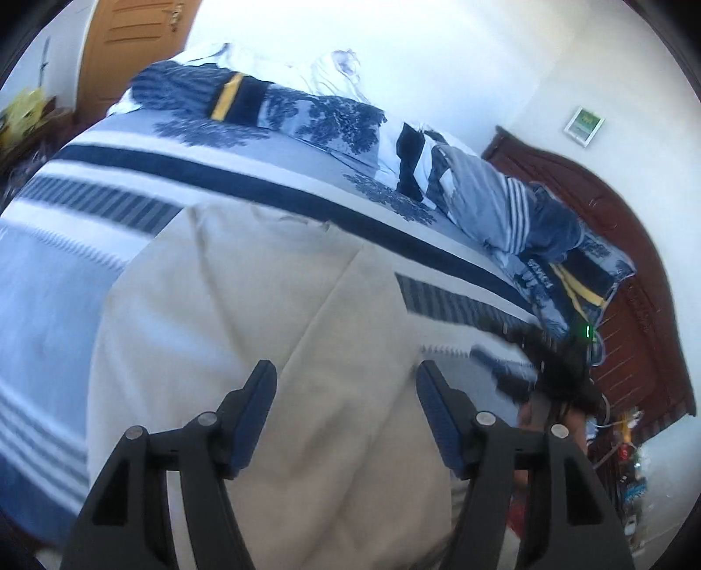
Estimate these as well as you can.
Q1. Camera distance of the surface at [331, 333]?
A1. 0.372 m

Q2. How far does the surface at [546, 284] sit from the surface at [336, 471]?
A2. 0.920 m

Q3. Tell me the distance from the camera to the surface at [336, 471].
A3. 0.252 m

Q4. What's the distance from my viewpoint to the surface at [161, 252]?
A4. 0.327 m

Q5. How far from the camera would you say the surface at [516, 110] is?
A5. 1.377 m

Q6. Estimate how far from the lens the surface at [384, 185] is.
A6. 0.786 m

Q7. Estimate the real-world distance between the surface at [537, 307] and the surface at [331, 333].
A7. 0.809 m

